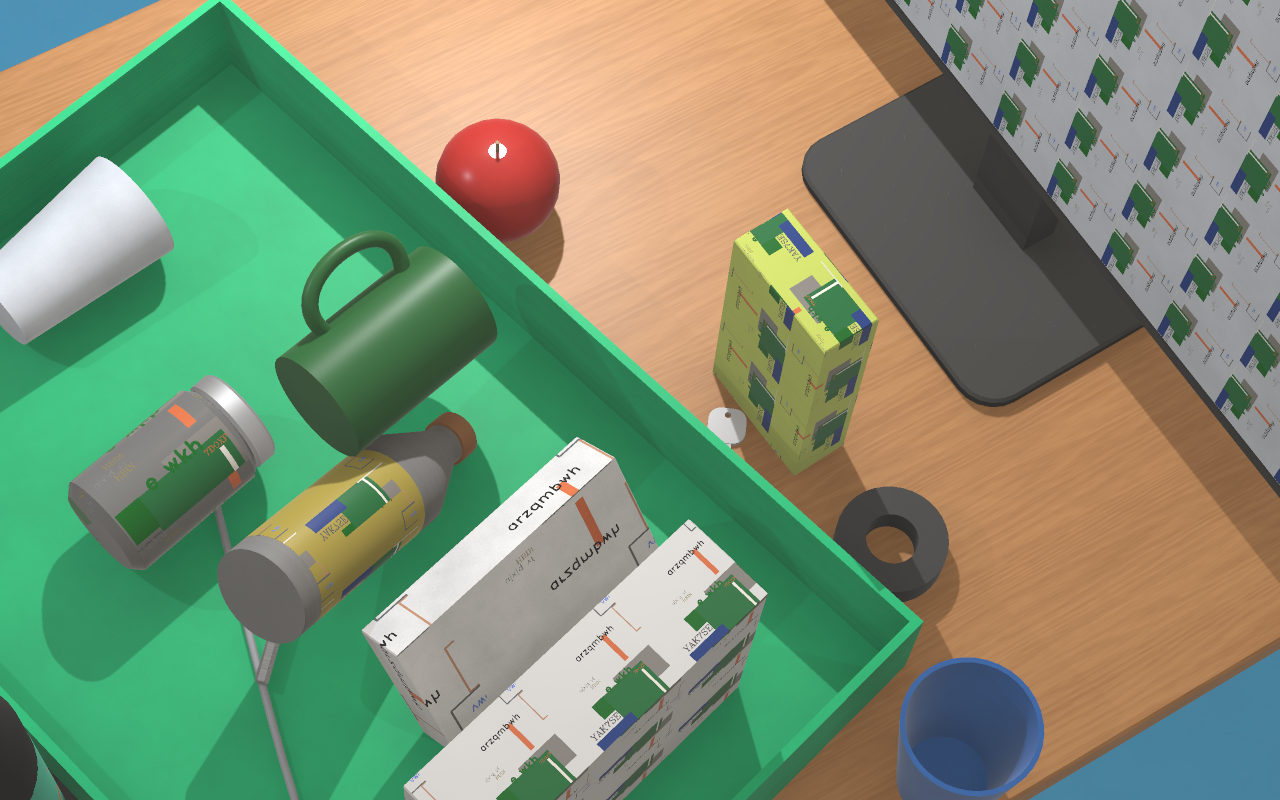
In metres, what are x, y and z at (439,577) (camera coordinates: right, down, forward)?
(-0.113, 0.100, 1.398)

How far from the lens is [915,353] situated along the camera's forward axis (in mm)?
1571

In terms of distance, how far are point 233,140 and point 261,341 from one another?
0.149 metres

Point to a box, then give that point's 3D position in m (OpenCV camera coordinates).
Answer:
(792, 341), at (0.087, -0.033, 1.411)

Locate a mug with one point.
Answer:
(382,342)

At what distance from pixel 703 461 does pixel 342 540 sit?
230 mm

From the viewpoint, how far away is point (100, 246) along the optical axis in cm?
150.5

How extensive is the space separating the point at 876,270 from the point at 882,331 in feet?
0.132

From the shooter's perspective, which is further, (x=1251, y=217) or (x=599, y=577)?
(x=599, y=577)

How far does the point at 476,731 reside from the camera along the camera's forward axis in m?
1.279

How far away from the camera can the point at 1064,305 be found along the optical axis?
158.0 cm

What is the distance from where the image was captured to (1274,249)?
1.307 meters

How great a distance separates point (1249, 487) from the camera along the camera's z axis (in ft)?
5.057

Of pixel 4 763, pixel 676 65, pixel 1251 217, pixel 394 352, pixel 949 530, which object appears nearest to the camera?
pixel 4 763

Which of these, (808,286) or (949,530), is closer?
(808,286)

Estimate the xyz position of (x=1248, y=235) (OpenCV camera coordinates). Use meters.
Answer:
(0.325, -0.088, 1.324)

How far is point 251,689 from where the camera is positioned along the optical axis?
57.17 inches

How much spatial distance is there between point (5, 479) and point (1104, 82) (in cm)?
69.2

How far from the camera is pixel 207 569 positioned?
148.3 cm
